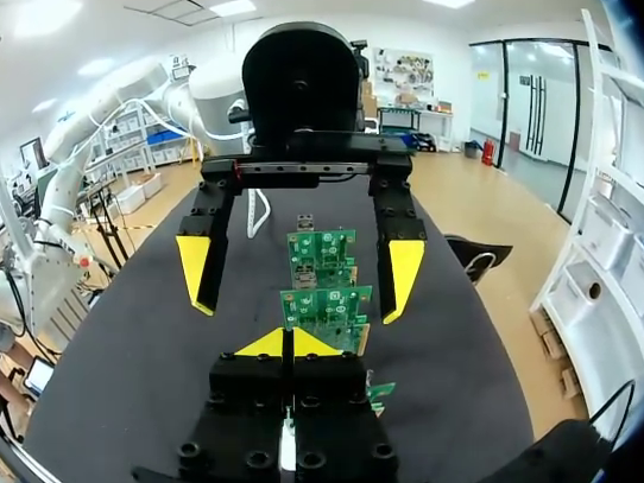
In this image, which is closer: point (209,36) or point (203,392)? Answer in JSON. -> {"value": "point (203,392)"}
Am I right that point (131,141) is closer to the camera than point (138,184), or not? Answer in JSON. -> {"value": false}
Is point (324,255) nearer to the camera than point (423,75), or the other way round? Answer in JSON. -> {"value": "point (324,255)"}
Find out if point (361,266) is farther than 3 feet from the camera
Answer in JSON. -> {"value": false}
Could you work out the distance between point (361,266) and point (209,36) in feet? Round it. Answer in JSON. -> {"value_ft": 14}
